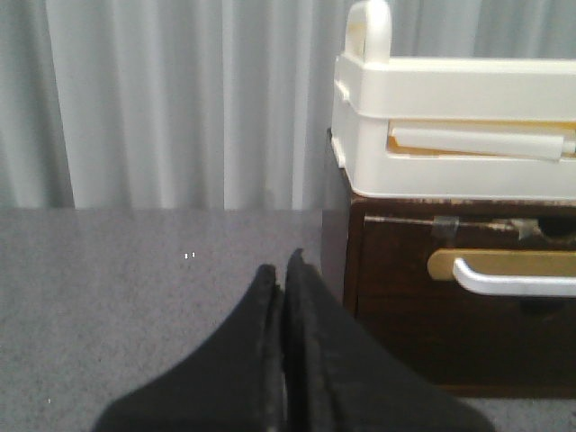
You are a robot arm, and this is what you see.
Operator: What's the depth of point (x=223, y=251) in this frame? Reply in plain English.
Robot: From the viewpoint of this photo, point (x=223, y=251) is 0.692 m away.
Operator: Which one is less deep in the scene, point (x=218, y=301) or point (x=337, y=152)? Reply in plain English.
Robot: Comparing point (x=218, y=301) with point (x=337, y=152), the nearer to the camera is point (x=337, y=152).
Operator: Judge whether point (x=78, y=246) lies more than 0.5 m away from the camera.
Robot: Yes
Operator: Can you measure point (x=94, y=59) to point (x=78, y=246)? Reply in plain English.
Robot: In the real scene, point (x=94, y=59) and point (x=78, y=246) are separated by 0.303 m, point to point.
Operator: Distance of point (x=94, y=59) from the lens? Reply in plain English.
Robot: The estimated depth of point (x=94, y=59) from the camera is 0.726 m.
